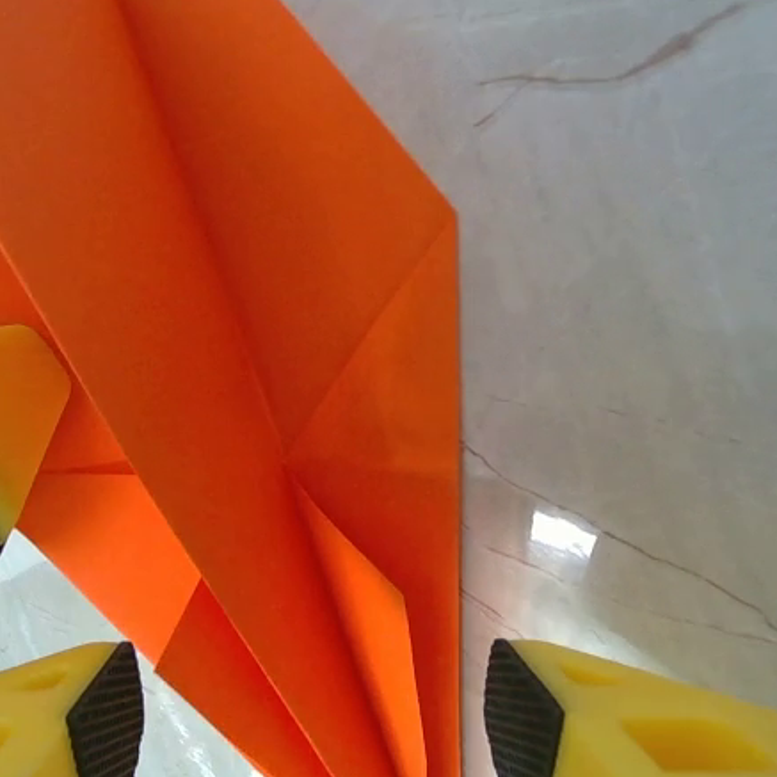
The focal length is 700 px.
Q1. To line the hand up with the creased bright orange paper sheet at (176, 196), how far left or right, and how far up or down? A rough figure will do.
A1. left: 2 centimetres, up: 5 centimetres

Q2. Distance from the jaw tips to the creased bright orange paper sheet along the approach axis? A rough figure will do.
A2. 6 centimetres

